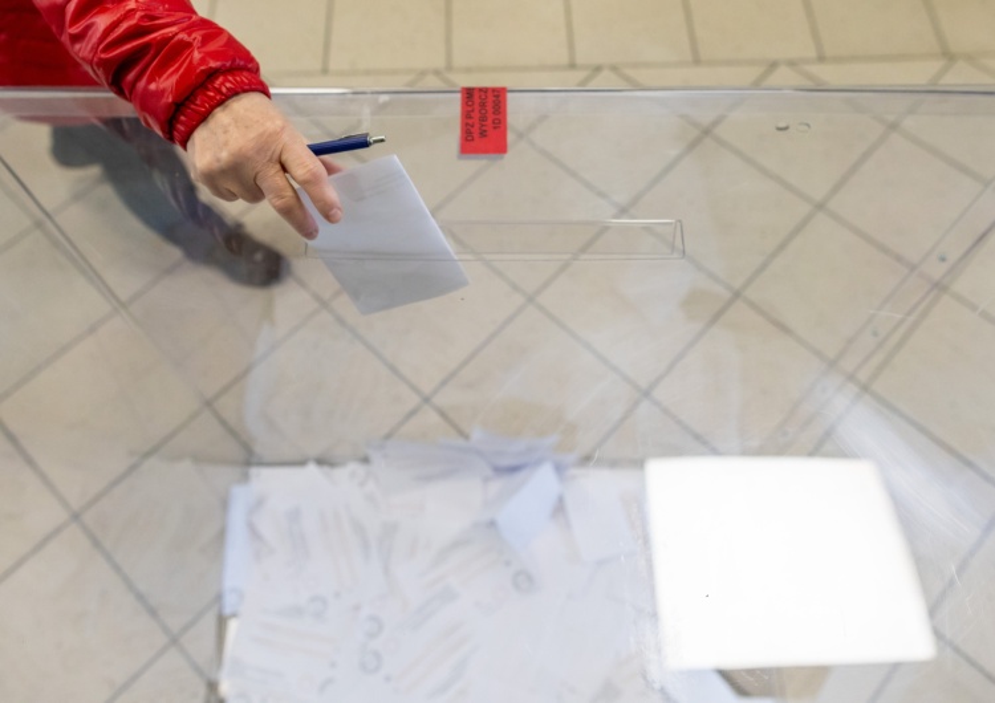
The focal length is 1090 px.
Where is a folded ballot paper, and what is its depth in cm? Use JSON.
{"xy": [384, 240], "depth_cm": 137.0}
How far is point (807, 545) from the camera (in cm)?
165.1
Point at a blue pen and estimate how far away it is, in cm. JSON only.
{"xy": [345, 143], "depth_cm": 130.6}
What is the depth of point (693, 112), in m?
1.586
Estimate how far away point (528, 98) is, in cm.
156.1
